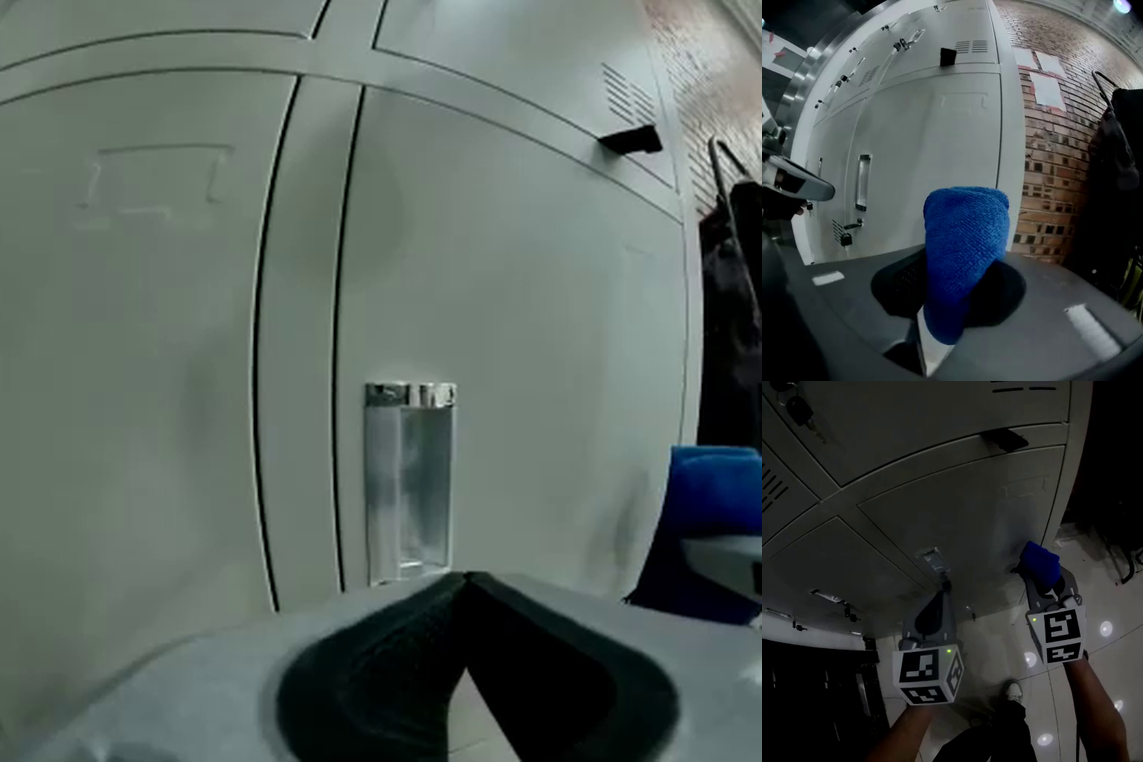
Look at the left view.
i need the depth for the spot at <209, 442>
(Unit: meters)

0.133 m.

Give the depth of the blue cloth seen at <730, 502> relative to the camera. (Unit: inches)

4.4 in.

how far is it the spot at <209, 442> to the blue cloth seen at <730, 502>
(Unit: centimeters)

27.6 cm.

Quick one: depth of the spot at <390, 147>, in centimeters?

14.6 cm.

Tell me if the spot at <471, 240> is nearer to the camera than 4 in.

No.

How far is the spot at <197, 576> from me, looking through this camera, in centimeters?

13.0 cm.

